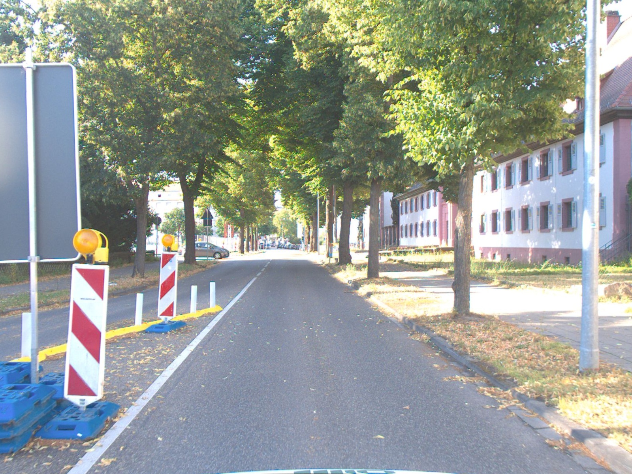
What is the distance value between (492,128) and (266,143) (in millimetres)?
30352

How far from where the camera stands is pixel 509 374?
704cm

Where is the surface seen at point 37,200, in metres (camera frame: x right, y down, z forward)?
(-2.28, -0.29, 5.21)

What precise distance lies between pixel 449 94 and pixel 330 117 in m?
18.8

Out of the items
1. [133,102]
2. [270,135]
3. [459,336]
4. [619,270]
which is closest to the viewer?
[459,336]

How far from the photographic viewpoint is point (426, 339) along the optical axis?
10.1 m

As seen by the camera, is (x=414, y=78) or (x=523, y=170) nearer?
(x=414, y=78)

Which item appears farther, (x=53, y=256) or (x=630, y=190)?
(x=630, y=190)

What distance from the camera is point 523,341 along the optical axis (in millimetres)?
9044

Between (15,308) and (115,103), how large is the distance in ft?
27.7

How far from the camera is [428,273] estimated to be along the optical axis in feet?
87.6

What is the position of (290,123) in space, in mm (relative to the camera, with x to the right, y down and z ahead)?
(-1575, -6698, 39574)

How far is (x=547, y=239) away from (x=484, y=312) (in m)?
27.9

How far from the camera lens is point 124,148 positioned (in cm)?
2153

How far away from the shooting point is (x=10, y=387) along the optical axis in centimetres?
539

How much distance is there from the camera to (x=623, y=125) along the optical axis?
29.8m

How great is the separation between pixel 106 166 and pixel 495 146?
50.0 feet

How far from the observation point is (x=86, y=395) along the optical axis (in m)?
5.24

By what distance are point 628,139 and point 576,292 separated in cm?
1769

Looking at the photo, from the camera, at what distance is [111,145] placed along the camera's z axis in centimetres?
2064

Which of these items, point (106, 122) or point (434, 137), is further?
point (106, 122)

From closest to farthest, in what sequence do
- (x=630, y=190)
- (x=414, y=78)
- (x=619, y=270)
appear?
(x=414, y=78) → (x=619, y=270) → (x=630, y=190)

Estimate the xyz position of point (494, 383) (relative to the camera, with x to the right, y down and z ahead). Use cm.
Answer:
(196, 154, 703)
